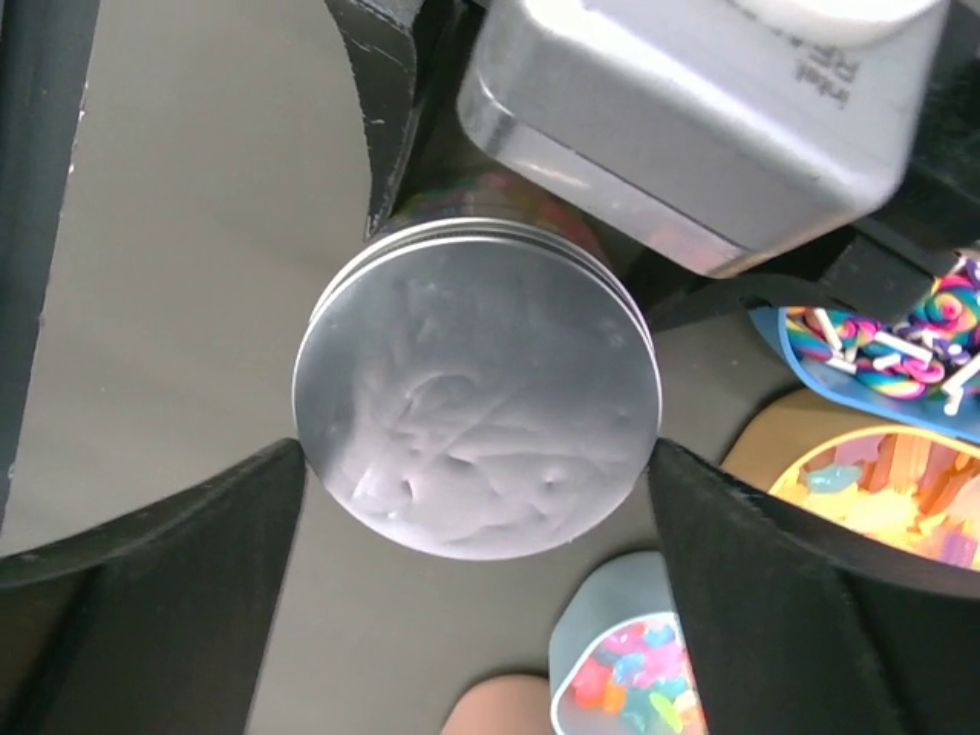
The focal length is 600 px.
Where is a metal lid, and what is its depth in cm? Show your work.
Location: (478, 383)
Endpoints: (294, 388), (659, 388)
Apparent span = 659 - 294 = 365 px
Actual span ≈ 8.1 cm
Depth = focal length * actual span / apparent span = 600 * 8.1 / 365 = 13.3 cm
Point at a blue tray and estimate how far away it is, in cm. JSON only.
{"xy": [821, 378], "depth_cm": 19.9}
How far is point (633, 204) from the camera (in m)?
0.066
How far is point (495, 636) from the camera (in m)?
0.305
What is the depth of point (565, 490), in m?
0.142
